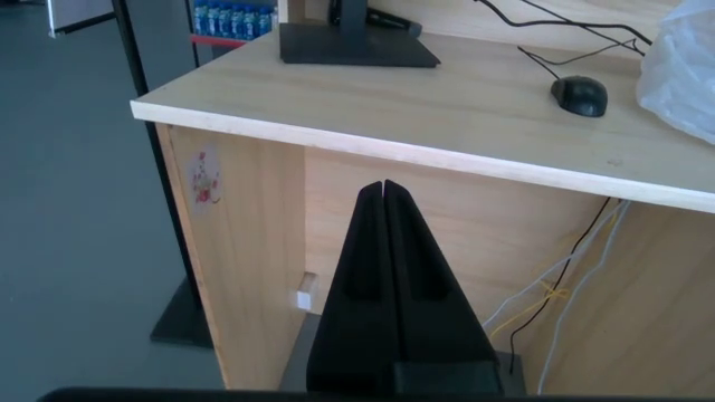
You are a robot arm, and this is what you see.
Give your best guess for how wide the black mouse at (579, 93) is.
6.9 cm

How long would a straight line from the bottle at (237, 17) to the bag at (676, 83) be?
123.3 cm

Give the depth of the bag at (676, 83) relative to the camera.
40.6 cm

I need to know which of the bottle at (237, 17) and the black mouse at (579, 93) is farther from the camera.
the bottle

